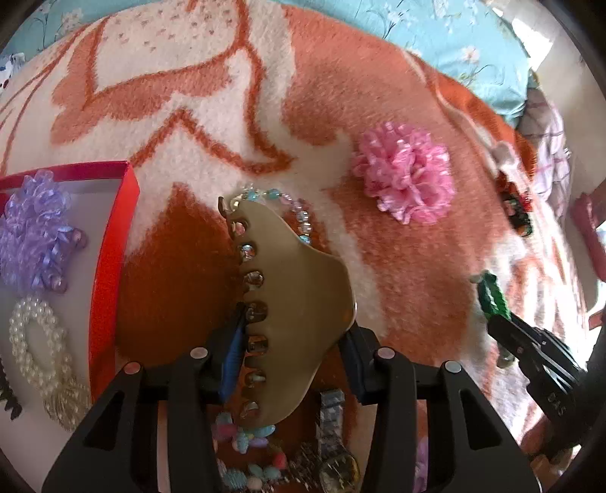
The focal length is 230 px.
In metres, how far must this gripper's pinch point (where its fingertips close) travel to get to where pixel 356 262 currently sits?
0.06

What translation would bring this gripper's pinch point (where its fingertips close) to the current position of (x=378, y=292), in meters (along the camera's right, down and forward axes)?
(0.057, -0.005, 0.013)

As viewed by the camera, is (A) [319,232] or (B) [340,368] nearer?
(B) [340,368]

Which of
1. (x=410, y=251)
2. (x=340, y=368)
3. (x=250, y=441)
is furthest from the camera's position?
(x=410, y=251)

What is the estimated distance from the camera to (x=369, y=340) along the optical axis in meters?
0.09

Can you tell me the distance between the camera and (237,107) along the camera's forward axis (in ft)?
0.58

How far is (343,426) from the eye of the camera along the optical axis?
108mm

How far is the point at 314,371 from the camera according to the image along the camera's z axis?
92 millimetres

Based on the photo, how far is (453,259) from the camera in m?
0.16

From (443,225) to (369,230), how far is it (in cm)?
7.6

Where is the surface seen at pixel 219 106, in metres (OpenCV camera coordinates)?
(-0.063, -0.123, 0.171)

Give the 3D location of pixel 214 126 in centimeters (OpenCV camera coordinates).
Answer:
(-6.3, -9.8, 16.5)

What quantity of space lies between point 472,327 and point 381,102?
24.5 cm

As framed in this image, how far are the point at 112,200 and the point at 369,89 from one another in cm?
27.8

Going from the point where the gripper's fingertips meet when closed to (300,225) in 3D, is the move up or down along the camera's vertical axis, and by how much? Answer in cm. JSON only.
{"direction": "up", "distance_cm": 5.0}

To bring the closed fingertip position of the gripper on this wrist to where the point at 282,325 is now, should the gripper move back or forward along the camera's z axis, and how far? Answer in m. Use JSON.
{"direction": "back", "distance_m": 0.035}

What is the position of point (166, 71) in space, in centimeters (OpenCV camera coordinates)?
(-12.6, -17.8, 15.9)

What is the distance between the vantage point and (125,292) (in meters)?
0.10

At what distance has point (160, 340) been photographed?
102 mm

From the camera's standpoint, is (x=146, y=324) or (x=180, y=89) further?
(x=180, y=89)

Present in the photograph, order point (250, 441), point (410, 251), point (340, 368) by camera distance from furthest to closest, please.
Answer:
point (410, 251) → point (340, 368) → point (250, 441)

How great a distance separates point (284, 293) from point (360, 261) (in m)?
0.07

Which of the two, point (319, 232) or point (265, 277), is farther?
point (319, 232)

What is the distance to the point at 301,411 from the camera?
0.11 meters

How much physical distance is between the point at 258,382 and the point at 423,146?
196 millimetres

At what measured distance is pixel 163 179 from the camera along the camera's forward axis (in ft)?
0.45

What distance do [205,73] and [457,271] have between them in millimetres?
294
